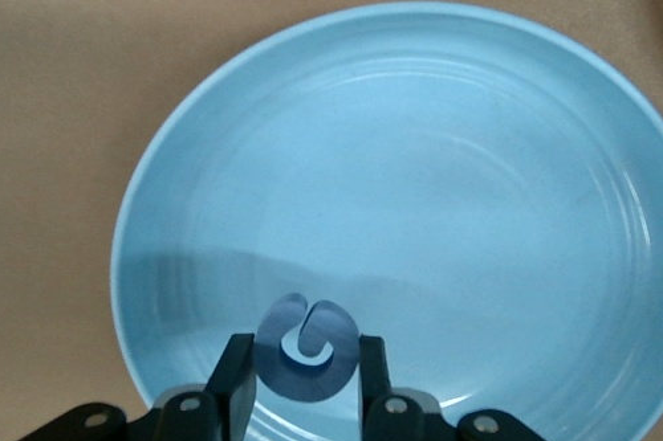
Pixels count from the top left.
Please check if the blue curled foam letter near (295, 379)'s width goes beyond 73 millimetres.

no

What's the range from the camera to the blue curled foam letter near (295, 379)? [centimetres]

~14.7 centimetres

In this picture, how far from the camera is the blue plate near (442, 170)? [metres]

~0.179 metres

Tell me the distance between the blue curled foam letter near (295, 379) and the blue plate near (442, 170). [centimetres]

~8.4 centimetres

